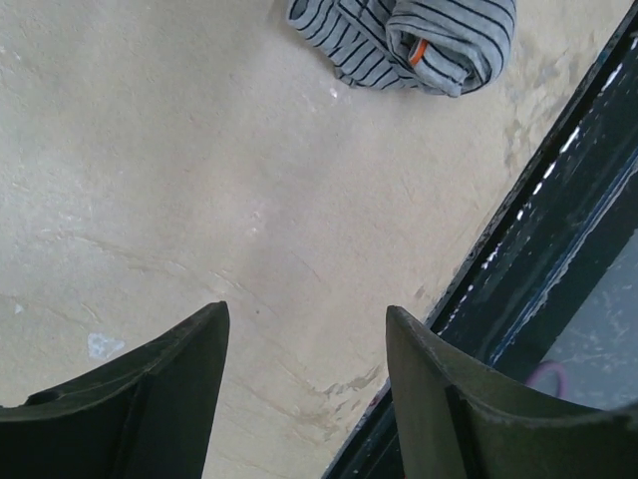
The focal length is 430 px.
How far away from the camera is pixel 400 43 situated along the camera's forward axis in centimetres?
18.8

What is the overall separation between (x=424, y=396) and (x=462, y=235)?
0.670ft

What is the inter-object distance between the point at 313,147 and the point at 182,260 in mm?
88

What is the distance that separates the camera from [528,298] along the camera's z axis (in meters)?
0.314

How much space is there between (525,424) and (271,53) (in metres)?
0.192

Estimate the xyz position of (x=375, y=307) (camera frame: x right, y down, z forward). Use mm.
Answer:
(36, 44, 274)

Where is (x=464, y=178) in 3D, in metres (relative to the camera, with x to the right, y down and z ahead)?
(0.089, -0.037, 0.262)

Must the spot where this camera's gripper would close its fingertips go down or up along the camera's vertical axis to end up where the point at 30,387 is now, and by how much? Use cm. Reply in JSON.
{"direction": "down", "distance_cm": 4.9}

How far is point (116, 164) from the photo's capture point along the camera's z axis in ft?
0.633

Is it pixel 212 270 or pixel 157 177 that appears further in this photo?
pixel 212 270

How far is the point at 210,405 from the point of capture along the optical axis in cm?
12.3

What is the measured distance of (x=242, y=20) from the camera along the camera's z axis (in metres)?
0.190

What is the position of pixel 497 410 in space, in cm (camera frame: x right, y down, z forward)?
(2.6, 2.5, 6.2)

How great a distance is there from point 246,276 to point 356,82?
0.116 meters

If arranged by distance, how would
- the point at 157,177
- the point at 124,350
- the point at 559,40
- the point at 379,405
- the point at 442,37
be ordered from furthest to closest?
the point at 379,405
the point at 559,40
the point at 124,350
the point at 157,177
the point at 442,37

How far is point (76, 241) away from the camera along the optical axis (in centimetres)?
19.9

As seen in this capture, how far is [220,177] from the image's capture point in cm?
21.1

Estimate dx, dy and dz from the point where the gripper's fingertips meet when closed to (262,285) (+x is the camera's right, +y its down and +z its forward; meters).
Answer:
(-0.027, 0.001, 0.092)

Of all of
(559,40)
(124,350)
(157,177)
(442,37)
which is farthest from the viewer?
(559,40)

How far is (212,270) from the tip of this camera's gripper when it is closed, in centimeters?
9.5

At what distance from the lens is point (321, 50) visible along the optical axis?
0.665ft

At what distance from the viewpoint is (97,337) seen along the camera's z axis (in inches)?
8.61

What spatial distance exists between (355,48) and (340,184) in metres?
0.068

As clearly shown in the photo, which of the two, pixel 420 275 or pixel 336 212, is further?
pixel 420 275

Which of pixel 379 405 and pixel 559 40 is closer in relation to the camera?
pixel 559 40

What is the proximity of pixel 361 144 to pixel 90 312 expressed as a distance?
0.532 feet

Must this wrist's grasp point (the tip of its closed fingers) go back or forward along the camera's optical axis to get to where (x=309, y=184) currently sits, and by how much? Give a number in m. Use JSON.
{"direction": "forward", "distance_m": 0.080}
